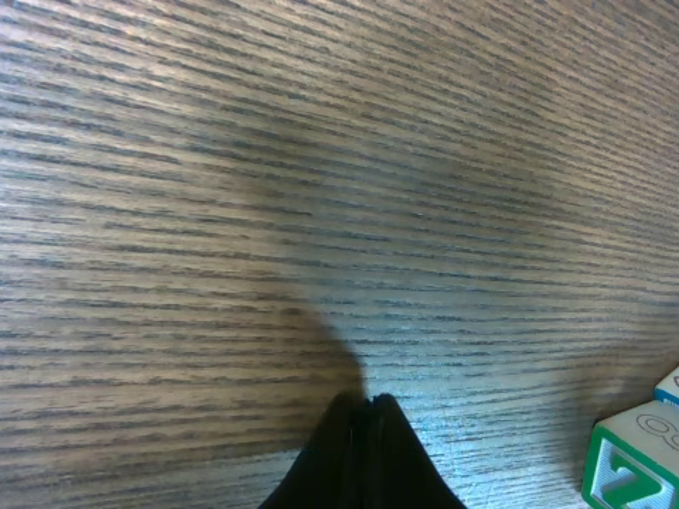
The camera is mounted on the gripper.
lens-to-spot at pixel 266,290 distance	0.08 m
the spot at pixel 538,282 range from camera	0.11 m
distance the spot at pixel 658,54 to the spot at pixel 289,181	0.10 m
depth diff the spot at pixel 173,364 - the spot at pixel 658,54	-0.03 m
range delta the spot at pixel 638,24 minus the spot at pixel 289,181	0.02 m
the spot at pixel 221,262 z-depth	0.08 m
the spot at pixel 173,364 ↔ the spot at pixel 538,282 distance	0.09 m
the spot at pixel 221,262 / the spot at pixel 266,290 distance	0.01 m
